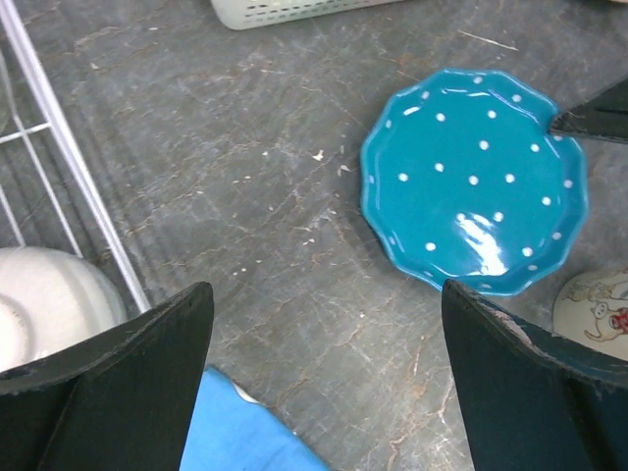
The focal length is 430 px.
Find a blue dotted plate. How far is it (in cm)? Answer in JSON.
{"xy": [476, 181], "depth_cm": 36.1}
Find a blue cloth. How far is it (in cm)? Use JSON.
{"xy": [239, 441], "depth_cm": 30.2}
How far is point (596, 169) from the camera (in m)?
0.44
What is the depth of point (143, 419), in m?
0.09
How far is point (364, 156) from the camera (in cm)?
34.8
